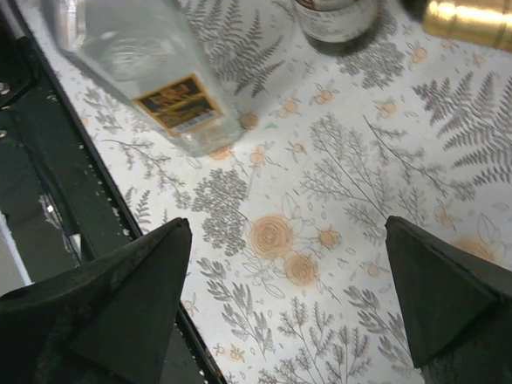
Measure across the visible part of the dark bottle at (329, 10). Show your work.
True span ~ 6.8 cm
Edges: (296, 10), (378, 10)
Span in pixels = 378 - 296 = 82 px
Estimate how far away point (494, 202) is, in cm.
32.0
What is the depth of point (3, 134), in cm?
43.4
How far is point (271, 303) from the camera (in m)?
0.34
